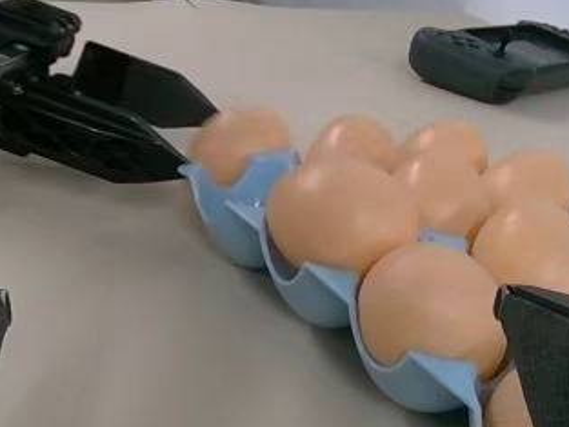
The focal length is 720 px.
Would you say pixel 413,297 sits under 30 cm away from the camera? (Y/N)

Y

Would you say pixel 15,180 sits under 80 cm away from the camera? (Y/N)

Y

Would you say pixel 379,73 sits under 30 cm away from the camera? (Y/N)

N

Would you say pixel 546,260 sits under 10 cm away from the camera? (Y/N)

N

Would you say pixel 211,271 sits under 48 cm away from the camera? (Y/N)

Y

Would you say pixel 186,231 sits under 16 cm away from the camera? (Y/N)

N

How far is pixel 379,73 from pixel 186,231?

36.2 cm

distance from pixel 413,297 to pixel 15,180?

21.0 cm

